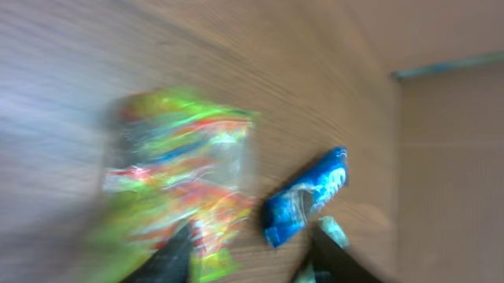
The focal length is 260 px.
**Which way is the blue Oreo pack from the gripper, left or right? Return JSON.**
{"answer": "right"}

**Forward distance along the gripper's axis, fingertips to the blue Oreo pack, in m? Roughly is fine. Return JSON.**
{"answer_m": 0.19}

